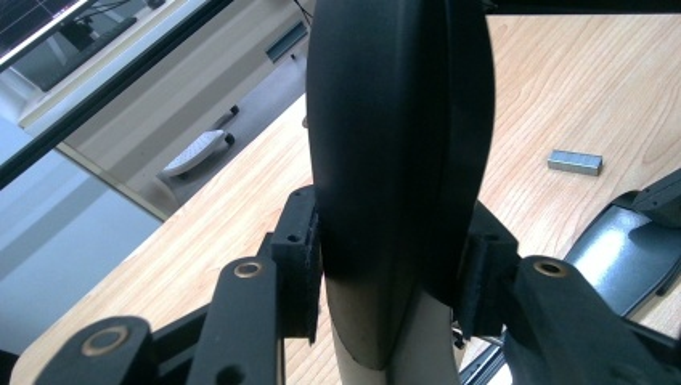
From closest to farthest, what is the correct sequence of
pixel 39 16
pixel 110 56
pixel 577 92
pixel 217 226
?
1. pixel 577 92
2. pixel 217 226
3. pixel 110 56
4. pixel 39 16

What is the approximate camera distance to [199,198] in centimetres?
53.6

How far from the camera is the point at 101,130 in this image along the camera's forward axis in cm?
125.1

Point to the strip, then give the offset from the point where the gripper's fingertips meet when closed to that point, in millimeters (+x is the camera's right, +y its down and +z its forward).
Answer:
(575, 162), offset (173, -30, 156)

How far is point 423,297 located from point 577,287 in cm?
2.9

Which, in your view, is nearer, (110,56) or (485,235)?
(485,235)

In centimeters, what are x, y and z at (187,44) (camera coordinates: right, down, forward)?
(-59.6, -57.4, 134.1)

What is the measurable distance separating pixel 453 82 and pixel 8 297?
5.561 feet

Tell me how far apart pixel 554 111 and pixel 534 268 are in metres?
0.31

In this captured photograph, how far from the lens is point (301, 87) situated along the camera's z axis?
2000 mm

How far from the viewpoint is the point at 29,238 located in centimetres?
118.8

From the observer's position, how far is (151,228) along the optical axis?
1.44 meters

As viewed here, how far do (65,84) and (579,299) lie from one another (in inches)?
61.51

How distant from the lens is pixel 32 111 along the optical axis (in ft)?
3.64

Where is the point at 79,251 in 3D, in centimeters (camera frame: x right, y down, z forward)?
(-97.7, 22.0, 129.1)

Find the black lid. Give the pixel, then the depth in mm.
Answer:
[394,161], 62 mm

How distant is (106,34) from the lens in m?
1.48

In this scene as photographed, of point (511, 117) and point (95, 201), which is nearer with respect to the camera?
point (511, 117)

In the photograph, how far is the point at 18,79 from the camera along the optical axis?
1538 mm
